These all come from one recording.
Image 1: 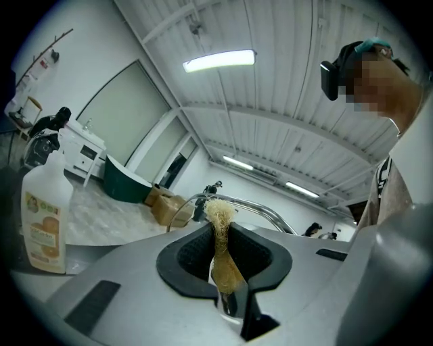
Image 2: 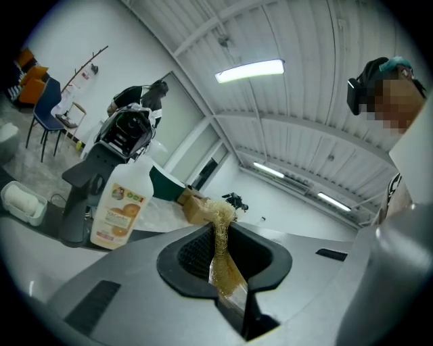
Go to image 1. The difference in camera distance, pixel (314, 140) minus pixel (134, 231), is 0.48 meters.
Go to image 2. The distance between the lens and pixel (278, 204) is 3.85 meters.
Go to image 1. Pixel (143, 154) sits 2.27 meters from the camera.
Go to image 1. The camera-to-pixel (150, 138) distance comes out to 2.30 meters.
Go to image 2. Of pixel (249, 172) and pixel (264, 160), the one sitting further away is pixel (249, 172).
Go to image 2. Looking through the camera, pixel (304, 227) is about 2.99 meters away.
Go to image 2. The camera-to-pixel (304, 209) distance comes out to 3.27 meters.
